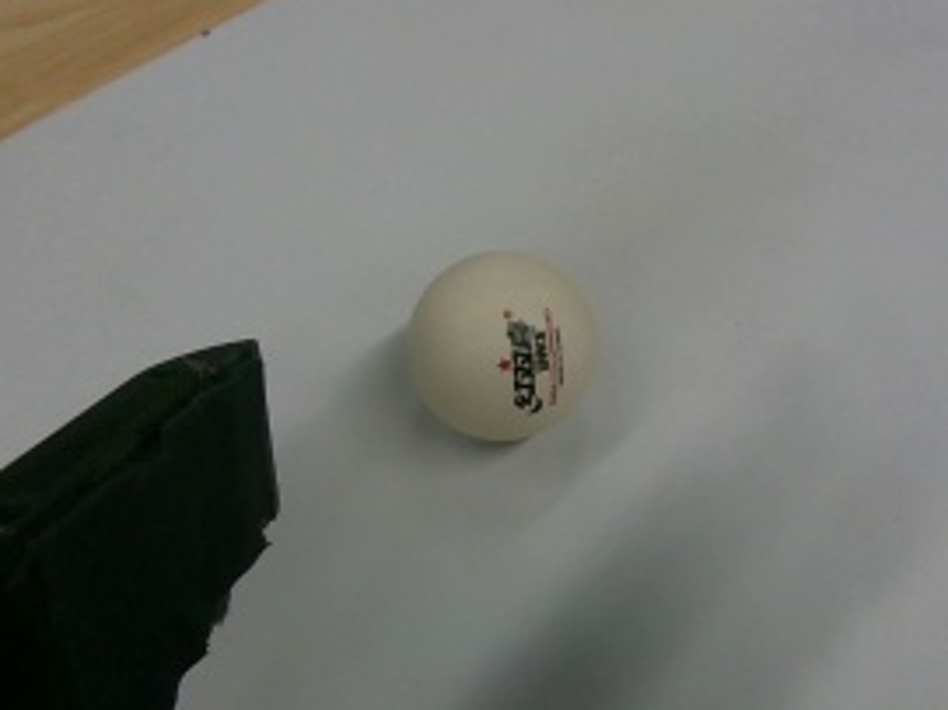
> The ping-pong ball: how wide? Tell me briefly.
The true width of the ping-pong ball is 3.7 cm.
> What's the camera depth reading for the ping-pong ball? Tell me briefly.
The depth at the ping-pong ball is 14.6 cm.
